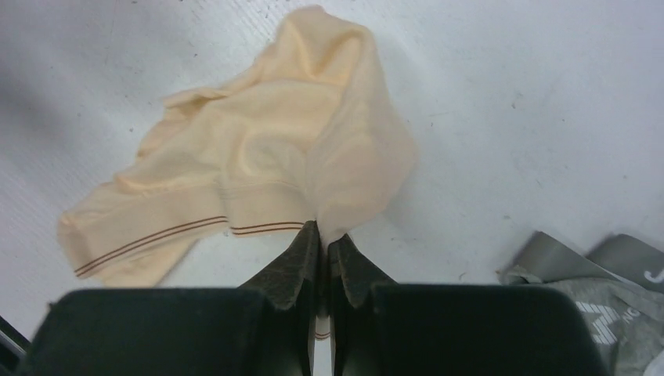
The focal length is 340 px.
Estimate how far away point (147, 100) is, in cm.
24.9
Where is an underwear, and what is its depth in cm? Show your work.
Pixel: (258, 164)
Endpoints: (93, 278), (384, 79)
Apparent size = √((384 - 93)² + (278 - 79)²) = 353 px
Physical size ≈ 27.5 cm
Distance = focal length · physical size / apparent size = 340 · 27.5 / 353 = 26.5 cm
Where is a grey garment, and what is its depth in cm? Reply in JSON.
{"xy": [603, 290], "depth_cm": 24.4}
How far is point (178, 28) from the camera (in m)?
0.24
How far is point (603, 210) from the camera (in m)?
0.27
